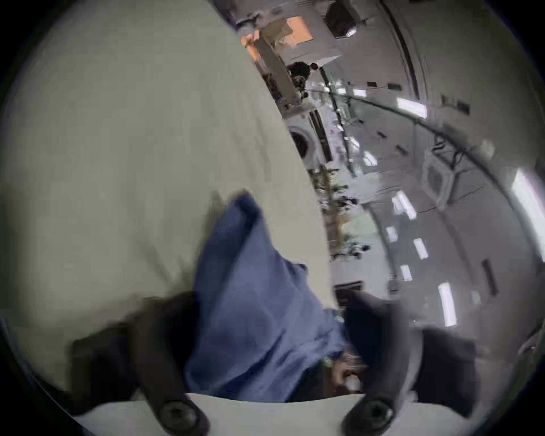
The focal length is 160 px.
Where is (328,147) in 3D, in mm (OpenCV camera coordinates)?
(539, -695, 1417)

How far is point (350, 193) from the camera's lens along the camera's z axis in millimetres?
6501

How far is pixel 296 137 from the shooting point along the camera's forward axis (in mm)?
1400

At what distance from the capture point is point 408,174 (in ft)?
17.347

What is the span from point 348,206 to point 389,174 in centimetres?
344.0

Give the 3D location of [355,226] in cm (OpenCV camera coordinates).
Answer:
(288.7, 28.0, 517.7)

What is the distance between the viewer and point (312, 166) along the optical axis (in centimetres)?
158.4

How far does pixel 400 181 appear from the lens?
222.71 inches

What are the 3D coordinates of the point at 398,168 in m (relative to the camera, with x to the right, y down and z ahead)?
(5.672, -2.260, 5.608)

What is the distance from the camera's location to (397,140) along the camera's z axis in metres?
5.608

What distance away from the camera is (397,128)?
517.7 centimetres

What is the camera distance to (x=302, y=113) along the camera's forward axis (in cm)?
120.3

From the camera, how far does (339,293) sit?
431.6cm
